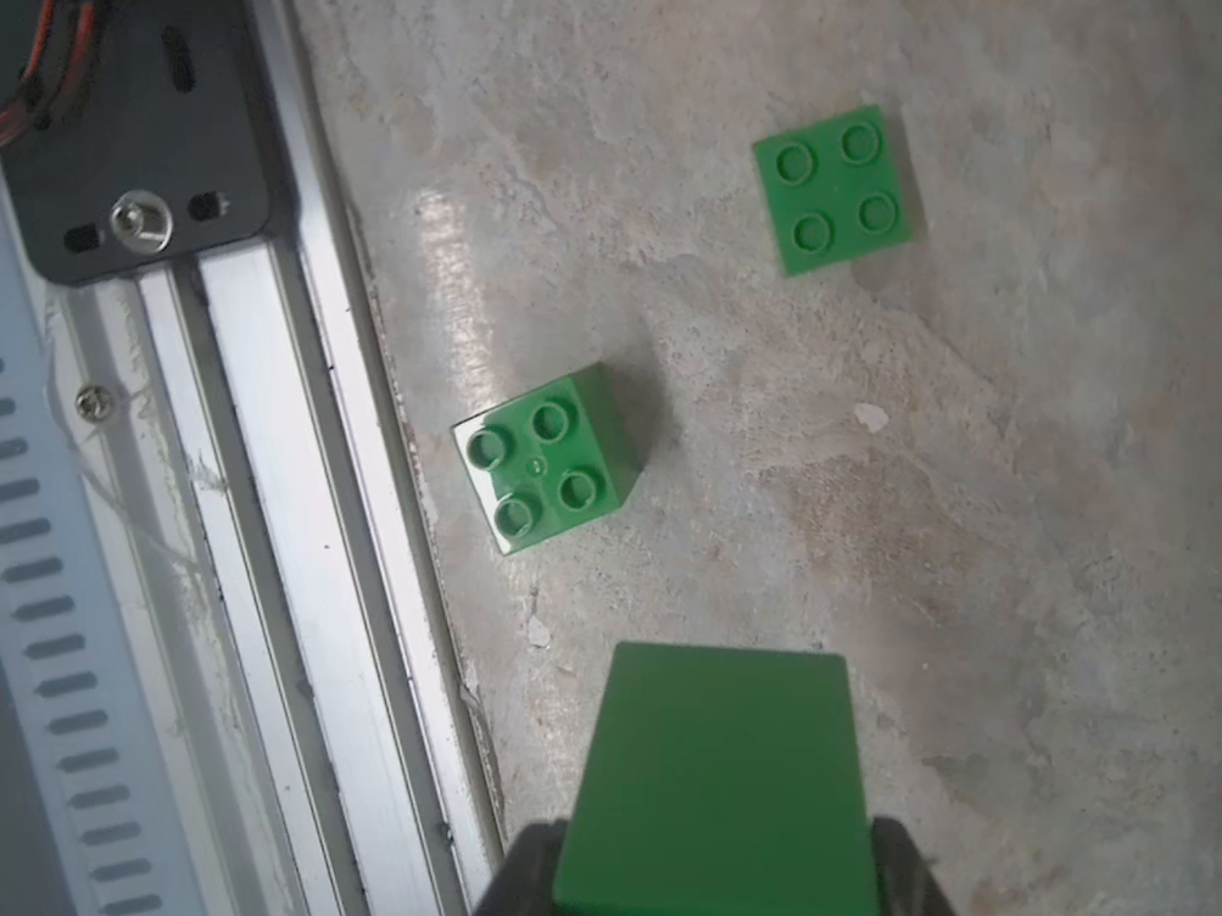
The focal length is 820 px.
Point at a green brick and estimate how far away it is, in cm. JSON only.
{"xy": [718, 866], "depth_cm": 7.9}
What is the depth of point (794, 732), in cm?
9.6
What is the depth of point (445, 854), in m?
0.251
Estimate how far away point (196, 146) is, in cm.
22.2
